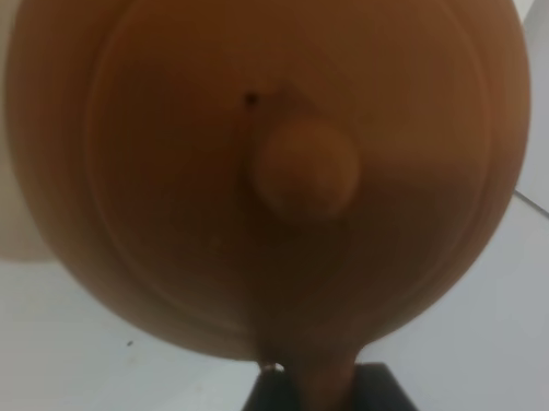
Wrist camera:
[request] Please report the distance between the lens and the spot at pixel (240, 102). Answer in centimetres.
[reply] Approx. 9.8 cm
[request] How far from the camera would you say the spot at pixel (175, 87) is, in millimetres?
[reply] Approx. 98 mm
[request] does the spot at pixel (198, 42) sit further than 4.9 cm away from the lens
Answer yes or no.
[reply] Yes
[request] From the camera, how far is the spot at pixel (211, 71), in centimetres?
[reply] Approx. 9.7 cm
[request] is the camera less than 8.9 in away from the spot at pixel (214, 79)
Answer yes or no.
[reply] Yes
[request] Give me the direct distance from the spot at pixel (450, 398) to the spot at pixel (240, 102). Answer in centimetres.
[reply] Approx. 54.4 cm
